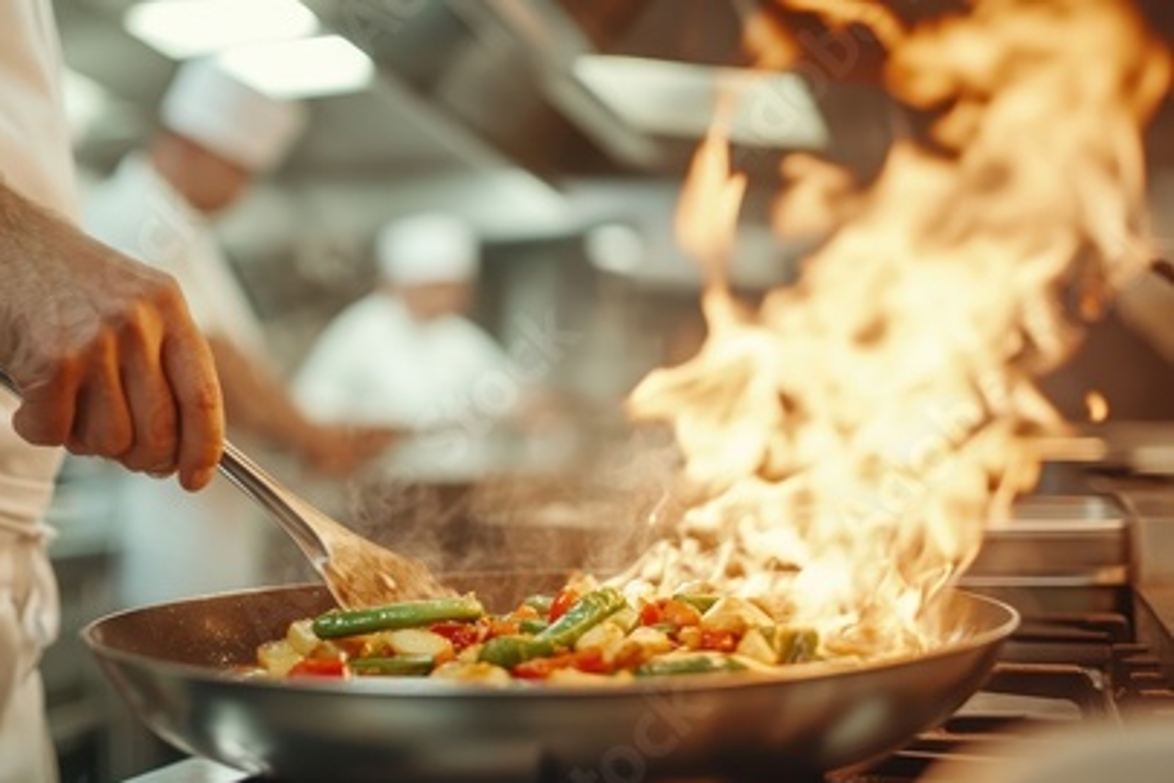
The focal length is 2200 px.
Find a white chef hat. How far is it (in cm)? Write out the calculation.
Position in the image: (230, 114)
Edges: (169, 88), (291, 143)
Apparent size = sqrt((291 - 169)^2 + (143 - 88)^2) = 134 px
Real size ≈ 23.1 cm
Distance = focal length * real size / apparent size = 2200 * 23.1 / 134 = 379.3 cm
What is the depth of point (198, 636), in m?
1.744
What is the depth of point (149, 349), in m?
1.537
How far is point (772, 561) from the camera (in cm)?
199.3
